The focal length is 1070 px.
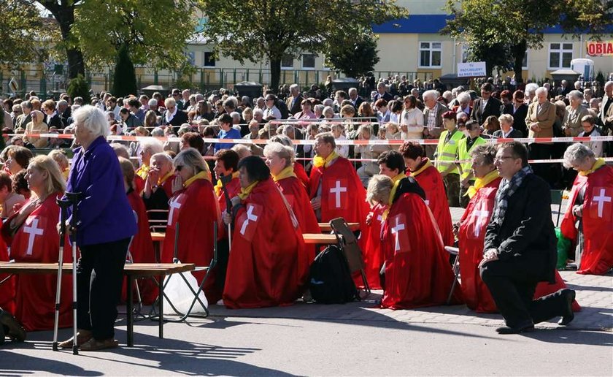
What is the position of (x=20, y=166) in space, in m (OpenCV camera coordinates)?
(-2.92, -0.22, 10.93)

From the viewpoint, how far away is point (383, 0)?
4628cm

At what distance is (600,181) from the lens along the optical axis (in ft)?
40.5

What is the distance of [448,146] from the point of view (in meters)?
16.9

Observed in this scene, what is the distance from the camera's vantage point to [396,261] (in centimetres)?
1034

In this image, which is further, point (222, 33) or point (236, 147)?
point (222, 33)

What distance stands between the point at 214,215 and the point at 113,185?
9.81 feet

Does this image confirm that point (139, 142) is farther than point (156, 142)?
Yes

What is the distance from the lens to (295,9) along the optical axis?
40.0m

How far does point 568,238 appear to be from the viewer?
1294 cm

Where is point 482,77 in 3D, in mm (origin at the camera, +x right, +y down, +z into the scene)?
(5912, -3733, 35844)

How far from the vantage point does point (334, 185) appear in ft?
41.5

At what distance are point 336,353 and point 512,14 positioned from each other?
37.2 metres

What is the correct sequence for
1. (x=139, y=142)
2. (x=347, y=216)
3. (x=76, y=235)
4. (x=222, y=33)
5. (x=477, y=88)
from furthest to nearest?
(x=222, y=33)
(x=477, y=88)
(x=139, y=142)
(x=347, y=216)
(x=76, y=235)

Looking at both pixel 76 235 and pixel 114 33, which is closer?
pixel 76 235

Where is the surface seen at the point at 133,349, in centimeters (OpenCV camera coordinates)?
(-135, 125, 833)

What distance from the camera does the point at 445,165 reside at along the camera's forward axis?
17062 mm

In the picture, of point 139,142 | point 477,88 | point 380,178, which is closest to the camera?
point 380,178

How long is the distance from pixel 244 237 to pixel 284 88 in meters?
28.2

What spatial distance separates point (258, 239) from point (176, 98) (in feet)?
55.0

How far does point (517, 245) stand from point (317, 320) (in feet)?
6.87

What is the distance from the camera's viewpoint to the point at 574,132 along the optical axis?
62.7 feet

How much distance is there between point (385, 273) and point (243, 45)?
3172cm
